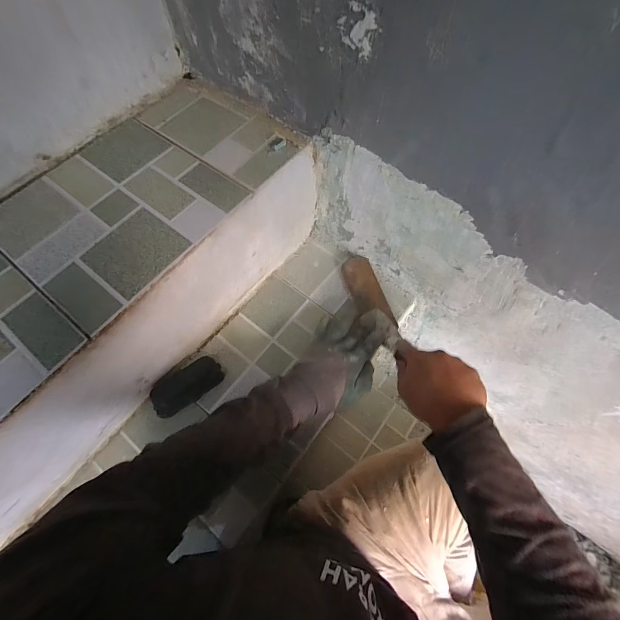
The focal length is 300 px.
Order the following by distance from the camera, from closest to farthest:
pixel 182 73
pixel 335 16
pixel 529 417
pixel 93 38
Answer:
pixel 335 16
pixel 93 38
pixel 182 73
pixel 529 417

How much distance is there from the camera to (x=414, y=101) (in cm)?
30.3

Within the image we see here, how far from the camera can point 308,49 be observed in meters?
0.33

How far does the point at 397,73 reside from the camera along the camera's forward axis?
292mm

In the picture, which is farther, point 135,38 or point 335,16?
point 135,38

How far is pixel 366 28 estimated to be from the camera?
27.3 cm

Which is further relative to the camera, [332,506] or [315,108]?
[332,506]

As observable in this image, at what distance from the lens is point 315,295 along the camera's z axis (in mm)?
548

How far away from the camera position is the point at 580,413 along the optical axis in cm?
48.5

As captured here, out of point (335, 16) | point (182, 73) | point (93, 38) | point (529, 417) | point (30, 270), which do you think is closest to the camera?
point (335, 16)

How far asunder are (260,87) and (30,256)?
0.36 metres

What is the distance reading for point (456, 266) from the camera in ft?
1.39

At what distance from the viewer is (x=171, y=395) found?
0.47 meters

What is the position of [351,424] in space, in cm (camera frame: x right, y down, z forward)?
(9.0, 24.8, 65.1)

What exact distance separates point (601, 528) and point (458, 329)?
0.72 m

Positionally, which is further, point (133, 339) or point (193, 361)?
point (193, 361)

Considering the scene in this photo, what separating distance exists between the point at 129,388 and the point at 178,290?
0.547ft

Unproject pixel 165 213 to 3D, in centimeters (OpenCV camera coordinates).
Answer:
(-18.0, -12.1, 37.7)

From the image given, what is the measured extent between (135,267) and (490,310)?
1.571 ft

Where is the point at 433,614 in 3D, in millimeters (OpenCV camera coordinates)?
(176, 433, 429)

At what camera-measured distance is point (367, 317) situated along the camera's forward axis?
497 mm

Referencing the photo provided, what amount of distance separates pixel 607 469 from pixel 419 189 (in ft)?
2.06

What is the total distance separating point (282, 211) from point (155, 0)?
12.61 inches
